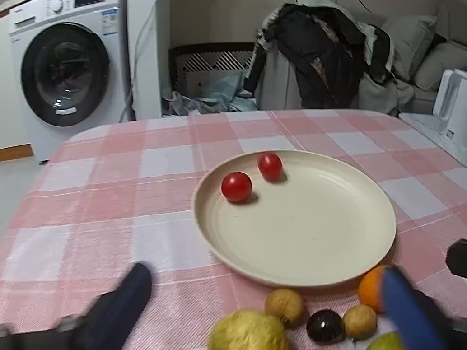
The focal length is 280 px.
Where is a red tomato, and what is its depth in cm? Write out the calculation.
Position in the image: (237, 184)
Edges: (236, 171), (236, 202)
Span in the image = 202 − 171 = 31 px
Real span ≈ 3.1 cm
Depth = focal length × real span ÷ span in the image = 280 × 3.1 ÷ 31 = 28.0 cm
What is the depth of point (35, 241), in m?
0.213
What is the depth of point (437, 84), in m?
1.265
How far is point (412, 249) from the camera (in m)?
0.248
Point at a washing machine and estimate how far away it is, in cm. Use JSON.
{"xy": [69, 39], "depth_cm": 81.0}
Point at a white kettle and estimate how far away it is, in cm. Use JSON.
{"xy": [463, 95], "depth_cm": 63.5}
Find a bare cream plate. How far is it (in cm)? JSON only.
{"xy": [317, 227], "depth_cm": 26.4}
